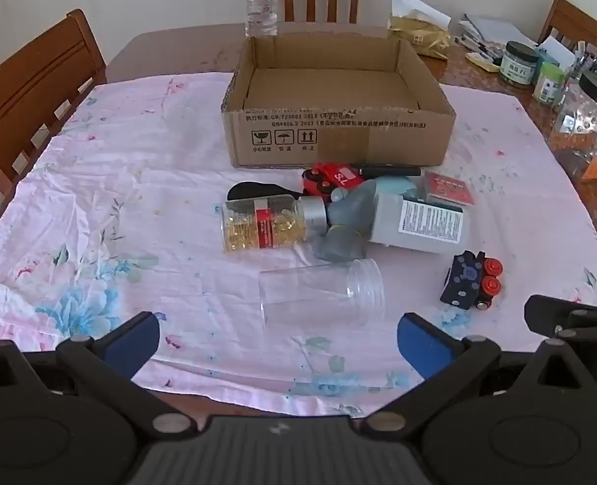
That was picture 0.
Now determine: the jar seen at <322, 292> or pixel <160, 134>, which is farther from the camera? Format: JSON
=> {"estimate": "pixel <160, 134>"}
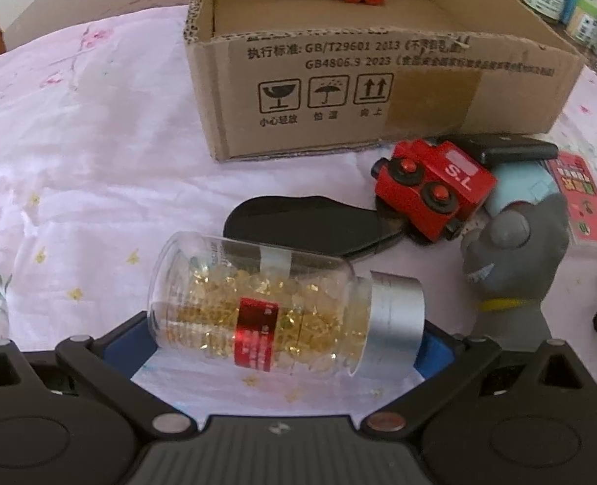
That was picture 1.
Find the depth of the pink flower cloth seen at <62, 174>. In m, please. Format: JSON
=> {"estimate_m": 0.184}
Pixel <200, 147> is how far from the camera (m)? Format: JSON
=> {"estimate_m": 0.201}
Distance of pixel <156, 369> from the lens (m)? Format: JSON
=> {"estimate_m": 0.137}
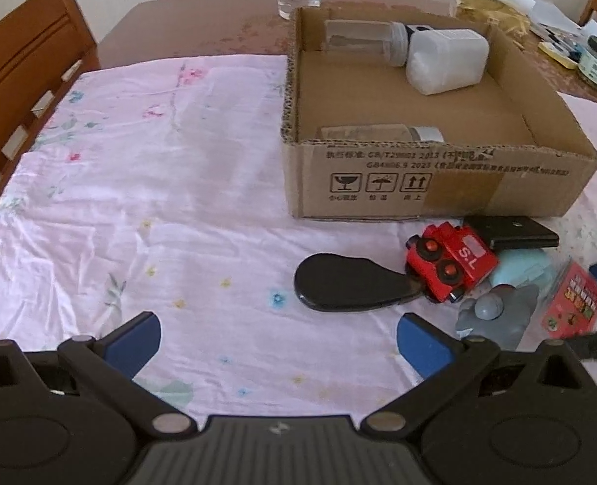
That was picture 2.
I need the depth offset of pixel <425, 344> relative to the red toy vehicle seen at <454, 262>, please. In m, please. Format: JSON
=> {"estimate_m": -0.107}
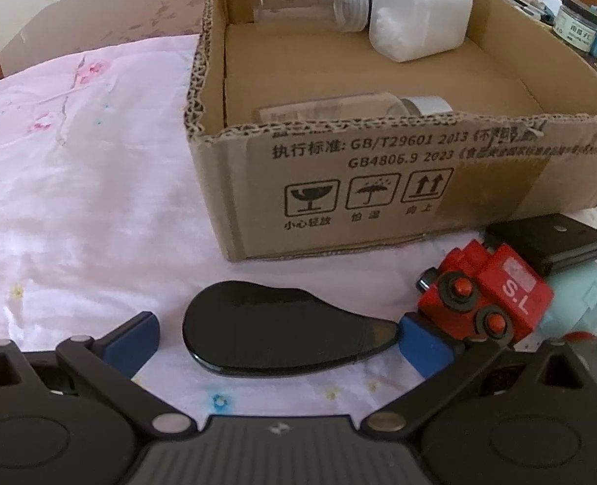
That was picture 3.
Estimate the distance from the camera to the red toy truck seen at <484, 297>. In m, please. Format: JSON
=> {"estimate_m": 0.136}
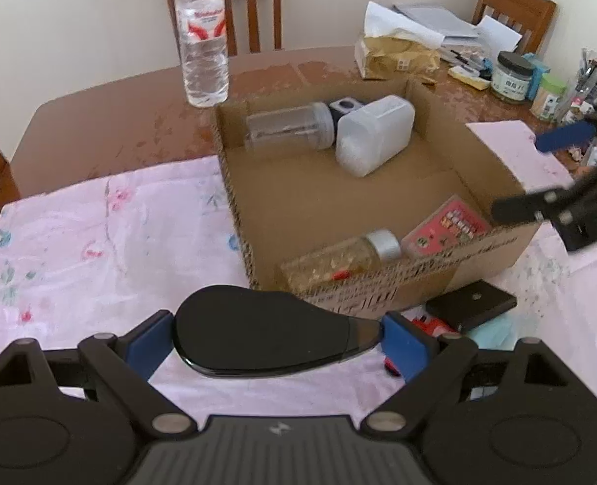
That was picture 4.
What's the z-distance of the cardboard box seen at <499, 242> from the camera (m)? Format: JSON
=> {"estimate_m": 0.256}
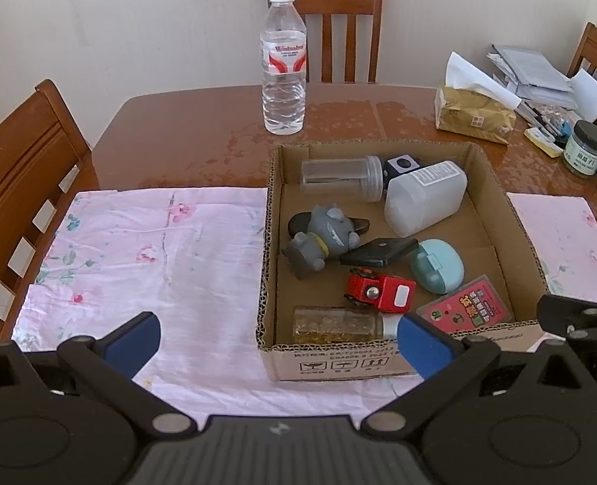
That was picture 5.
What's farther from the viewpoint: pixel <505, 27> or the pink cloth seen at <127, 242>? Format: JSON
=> {"estimate": "pixel <505, 27>"}
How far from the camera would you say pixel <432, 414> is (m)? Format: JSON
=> {"estimate_m": 0.064}
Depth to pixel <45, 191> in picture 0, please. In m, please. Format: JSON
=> {"estimate_m": 0.379}
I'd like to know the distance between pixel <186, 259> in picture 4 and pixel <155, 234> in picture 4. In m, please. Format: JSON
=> {"estimate_m": 0.046}
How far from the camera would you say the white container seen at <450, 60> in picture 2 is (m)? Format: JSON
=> {"estimate_m": 0.304}
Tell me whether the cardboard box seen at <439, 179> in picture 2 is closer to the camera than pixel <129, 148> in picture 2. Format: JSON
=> {"estimate": true}
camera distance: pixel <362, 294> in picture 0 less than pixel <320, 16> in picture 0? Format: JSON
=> {"estimate": true}
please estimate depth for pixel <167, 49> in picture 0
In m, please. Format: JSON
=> {"estimate_m": 0.651}
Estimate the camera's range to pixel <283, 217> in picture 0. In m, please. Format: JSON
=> {"estimate_m": 0.313}
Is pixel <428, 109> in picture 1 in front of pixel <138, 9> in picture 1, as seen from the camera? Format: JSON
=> {"estimate": true}
